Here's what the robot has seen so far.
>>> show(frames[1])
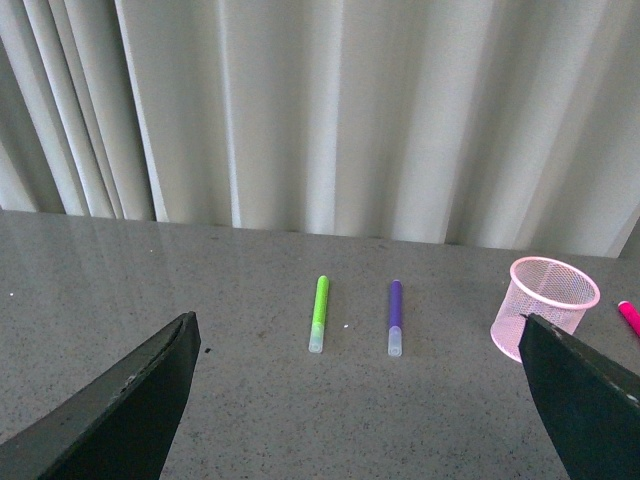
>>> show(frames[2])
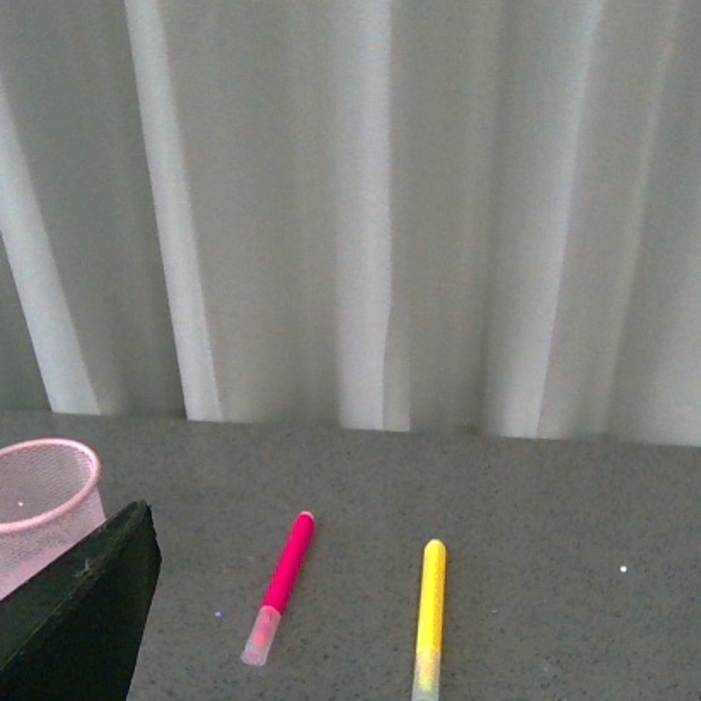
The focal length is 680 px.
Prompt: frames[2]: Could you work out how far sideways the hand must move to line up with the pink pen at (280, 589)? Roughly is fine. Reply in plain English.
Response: Estimate: 7cm left.

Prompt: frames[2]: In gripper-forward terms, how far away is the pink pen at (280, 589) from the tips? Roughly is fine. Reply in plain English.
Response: Approx. 25cm.

